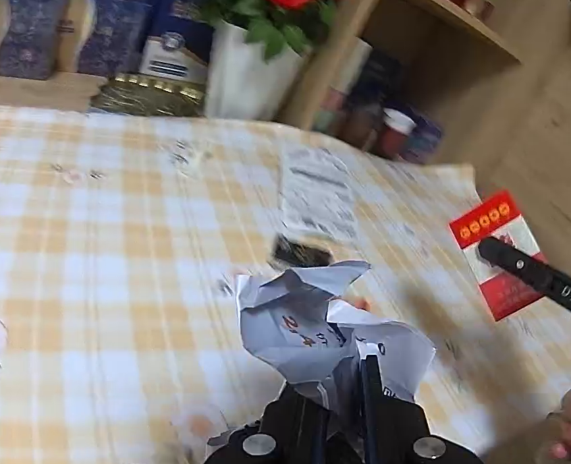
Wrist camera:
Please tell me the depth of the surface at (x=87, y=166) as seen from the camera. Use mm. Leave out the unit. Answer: 447
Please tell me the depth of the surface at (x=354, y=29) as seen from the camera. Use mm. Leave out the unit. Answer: 629
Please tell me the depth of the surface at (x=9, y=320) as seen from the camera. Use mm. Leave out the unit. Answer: 258
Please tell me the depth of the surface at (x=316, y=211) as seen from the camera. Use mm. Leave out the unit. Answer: 537
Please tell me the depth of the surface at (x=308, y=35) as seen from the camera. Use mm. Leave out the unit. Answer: 640
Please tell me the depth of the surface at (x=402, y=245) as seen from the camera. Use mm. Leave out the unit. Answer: 574
